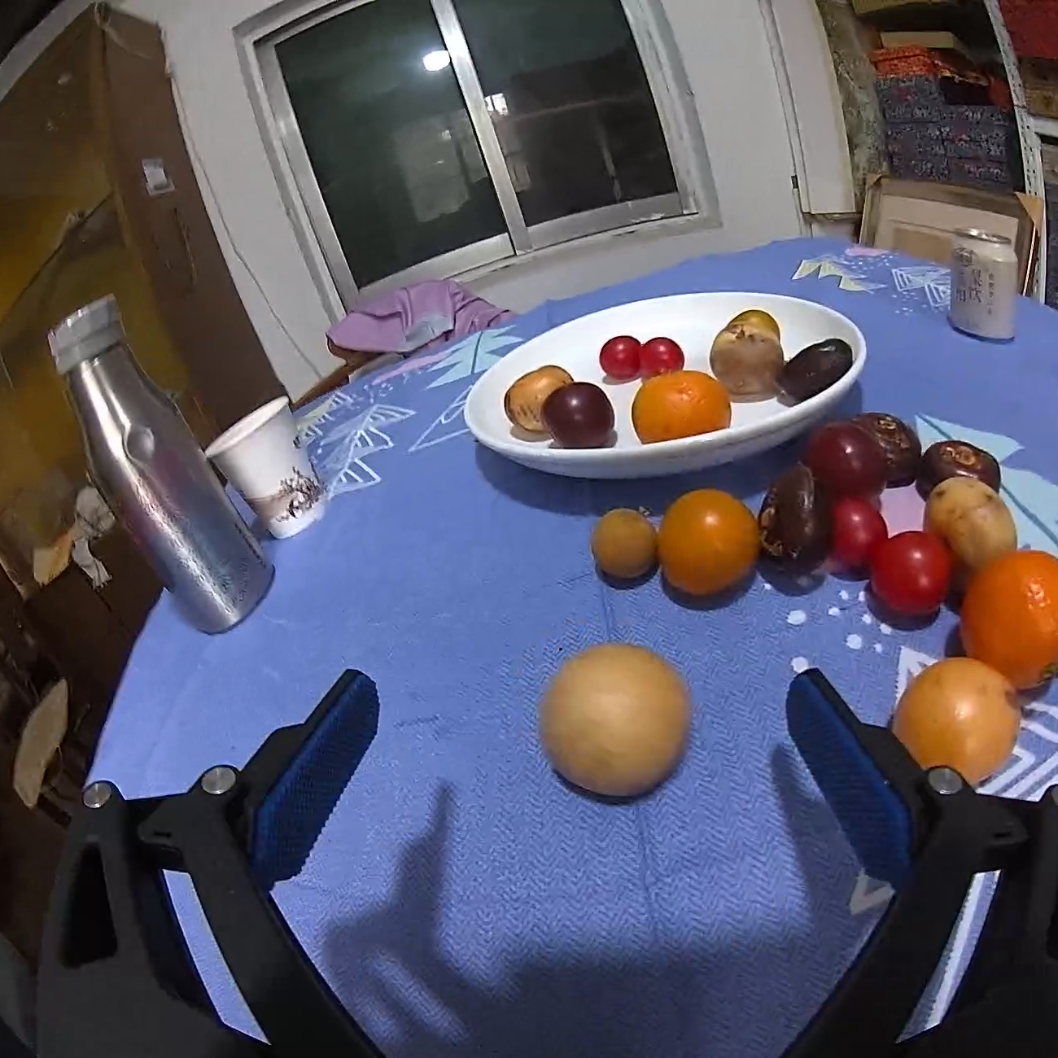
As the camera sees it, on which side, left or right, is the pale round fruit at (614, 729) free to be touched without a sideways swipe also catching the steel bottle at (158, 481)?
right
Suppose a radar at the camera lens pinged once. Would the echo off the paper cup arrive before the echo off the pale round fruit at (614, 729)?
no
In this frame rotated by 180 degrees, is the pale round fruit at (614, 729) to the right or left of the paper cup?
left
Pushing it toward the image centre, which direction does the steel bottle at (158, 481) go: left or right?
right
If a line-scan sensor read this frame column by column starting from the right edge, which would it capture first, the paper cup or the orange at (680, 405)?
the orange
